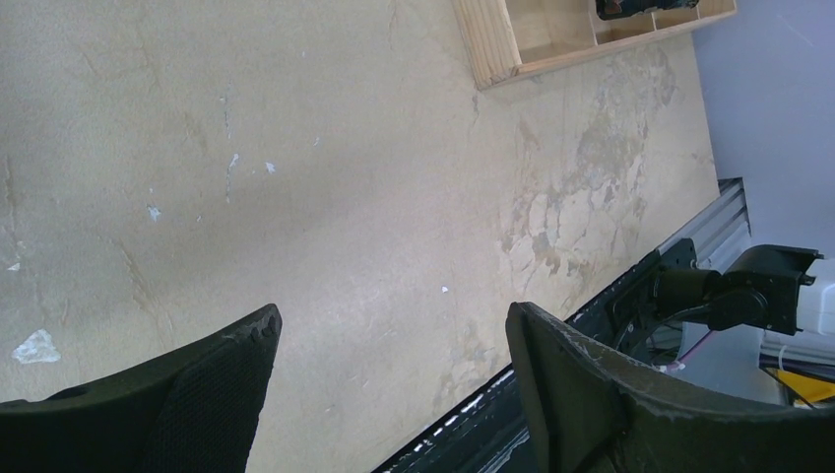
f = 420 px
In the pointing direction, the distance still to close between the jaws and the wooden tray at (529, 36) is 330mm.
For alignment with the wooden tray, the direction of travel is right.
